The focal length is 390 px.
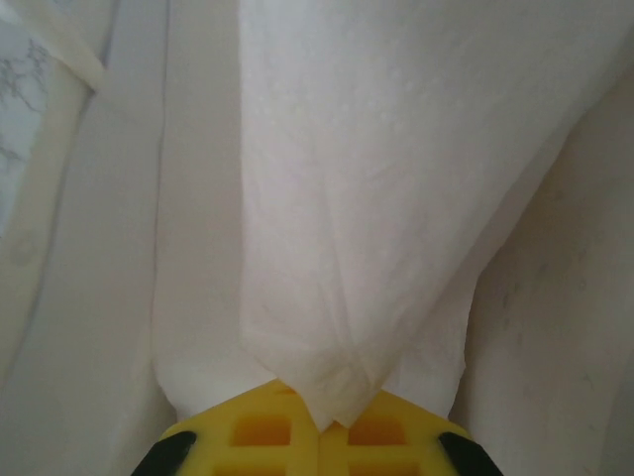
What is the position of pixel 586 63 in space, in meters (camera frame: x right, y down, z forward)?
(0.059, -0.038, 0.084)

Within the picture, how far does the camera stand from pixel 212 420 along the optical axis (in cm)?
6.7

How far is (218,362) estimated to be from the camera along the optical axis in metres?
0.119

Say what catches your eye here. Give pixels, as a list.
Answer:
- sheet [348, 198]

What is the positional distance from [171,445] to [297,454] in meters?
0.020

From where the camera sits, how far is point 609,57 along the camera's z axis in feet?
0.273

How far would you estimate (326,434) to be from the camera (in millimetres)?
63

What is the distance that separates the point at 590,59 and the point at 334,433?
9.3cm

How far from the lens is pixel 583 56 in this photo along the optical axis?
0.083m

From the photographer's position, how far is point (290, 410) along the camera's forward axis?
71 mm

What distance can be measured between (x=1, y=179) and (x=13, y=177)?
1.1 centimetres

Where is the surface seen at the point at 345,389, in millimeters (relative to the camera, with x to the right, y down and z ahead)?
(5, 27, 71)

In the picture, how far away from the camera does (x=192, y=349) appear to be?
0.396ft

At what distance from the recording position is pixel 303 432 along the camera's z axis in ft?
0.210
